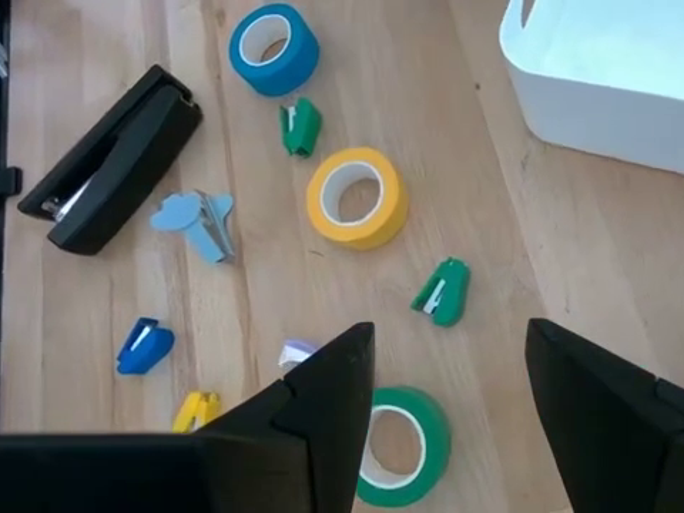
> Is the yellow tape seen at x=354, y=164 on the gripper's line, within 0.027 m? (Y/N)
N
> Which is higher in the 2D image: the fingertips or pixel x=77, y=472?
The fingertips
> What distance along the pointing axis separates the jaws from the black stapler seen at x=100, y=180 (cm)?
24.1 cm
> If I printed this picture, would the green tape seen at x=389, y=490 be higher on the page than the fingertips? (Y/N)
N
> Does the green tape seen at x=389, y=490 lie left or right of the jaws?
Left
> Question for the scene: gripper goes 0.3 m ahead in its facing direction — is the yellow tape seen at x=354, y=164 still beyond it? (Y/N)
N
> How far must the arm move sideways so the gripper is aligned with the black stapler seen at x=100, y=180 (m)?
Left: 0.237 m
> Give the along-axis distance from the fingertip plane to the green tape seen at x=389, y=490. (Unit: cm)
8.7 cm
